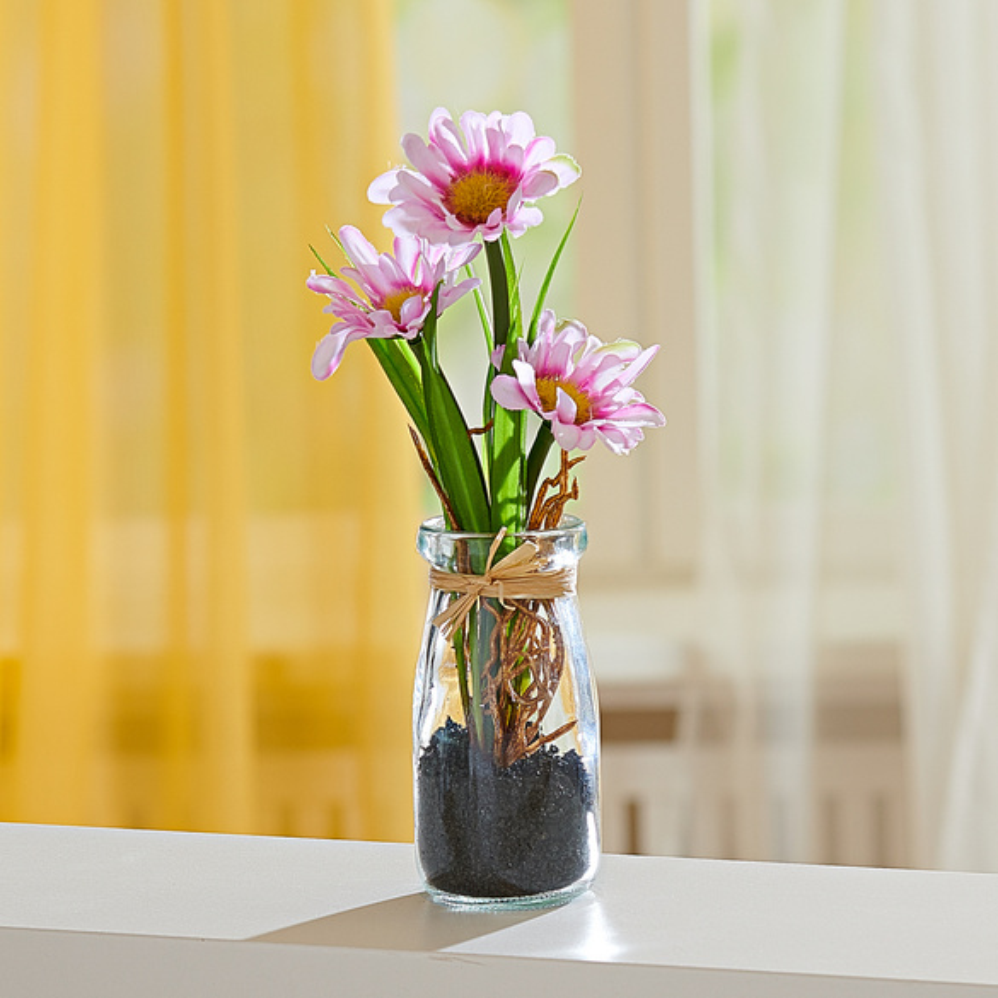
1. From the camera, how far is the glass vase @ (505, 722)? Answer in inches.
~25.3 inches
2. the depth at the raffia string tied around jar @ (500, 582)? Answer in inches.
~25.2 inches
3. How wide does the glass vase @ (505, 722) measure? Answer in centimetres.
~5.6 centimetres
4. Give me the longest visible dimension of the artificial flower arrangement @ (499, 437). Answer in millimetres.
~233 millimetres
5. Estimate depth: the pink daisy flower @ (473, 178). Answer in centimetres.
~63.2 centimetres
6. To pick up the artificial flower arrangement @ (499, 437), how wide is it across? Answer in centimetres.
~10.4 centimetres
